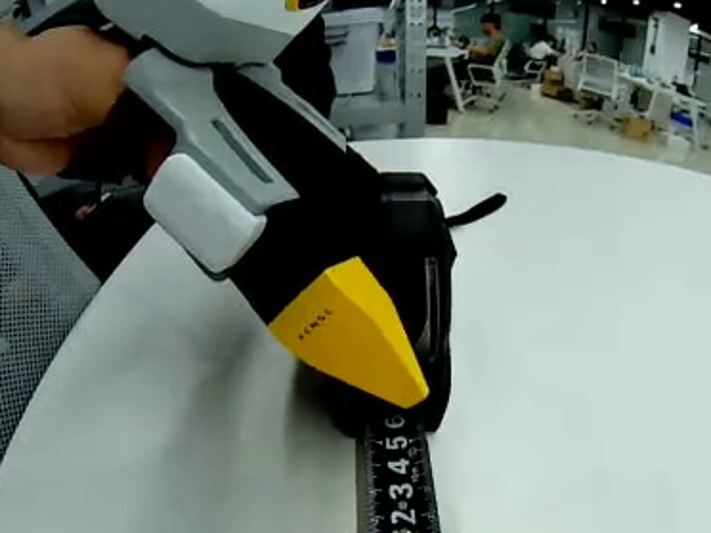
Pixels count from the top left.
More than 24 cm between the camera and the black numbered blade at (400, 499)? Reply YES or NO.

NO

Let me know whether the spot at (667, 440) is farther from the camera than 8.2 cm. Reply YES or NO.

YES

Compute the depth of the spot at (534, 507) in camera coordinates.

Depth: 11.9 cm.

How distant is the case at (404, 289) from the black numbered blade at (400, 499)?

Somewhere around 7.1 cm.

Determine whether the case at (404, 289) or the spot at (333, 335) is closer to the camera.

The closer one is the spot at (333, 335).

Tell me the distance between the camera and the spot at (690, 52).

Approximately 335.1 cm.

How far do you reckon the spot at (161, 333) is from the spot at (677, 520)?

It's about 28.7 cm.

